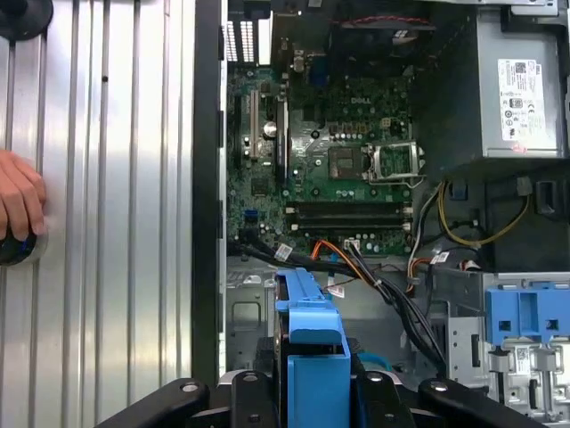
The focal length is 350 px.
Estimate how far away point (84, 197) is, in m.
0.453
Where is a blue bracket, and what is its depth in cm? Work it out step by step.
Pixel: (533, 312)
Opposite edges: (526, 288), (529, 337)
Span in the image = √((529 − 526)² + (337 − 288)²) = 49 px
Physical span ≈ 4.2 cm
Distance = focal length × physical span / span in the image = 350 × 4.2 / 49 = 30.0 cm
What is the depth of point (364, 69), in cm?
40.5
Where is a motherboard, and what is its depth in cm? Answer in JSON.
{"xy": [325, 160], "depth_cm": 45.6}
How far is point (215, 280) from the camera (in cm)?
28.3
